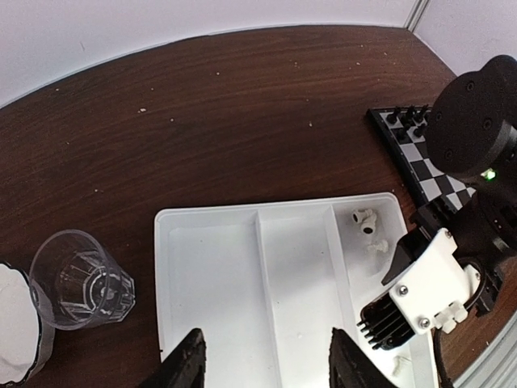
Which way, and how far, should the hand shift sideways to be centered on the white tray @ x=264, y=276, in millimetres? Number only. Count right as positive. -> -4
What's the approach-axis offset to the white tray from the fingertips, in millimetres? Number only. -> 157
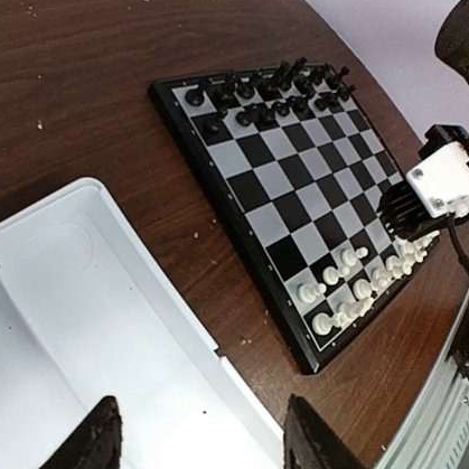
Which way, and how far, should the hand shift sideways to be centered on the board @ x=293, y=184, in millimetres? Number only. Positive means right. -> 82
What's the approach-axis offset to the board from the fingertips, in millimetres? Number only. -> 259
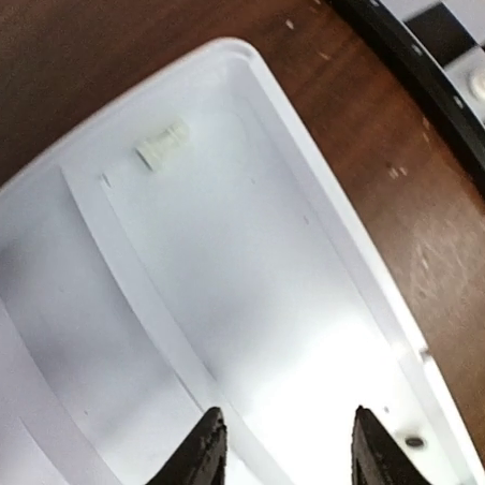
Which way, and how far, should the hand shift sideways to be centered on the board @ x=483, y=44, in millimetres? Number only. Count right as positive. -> 100
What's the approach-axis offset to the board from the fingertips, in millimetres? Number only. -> 117
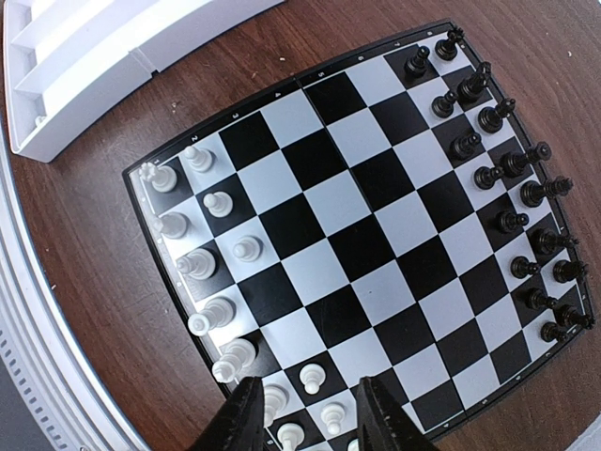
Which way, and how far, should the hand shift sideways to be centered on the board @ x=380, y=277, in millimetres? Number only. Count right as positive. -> 44
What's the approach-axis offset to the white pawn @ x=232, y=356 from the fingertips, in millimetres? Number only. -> 58
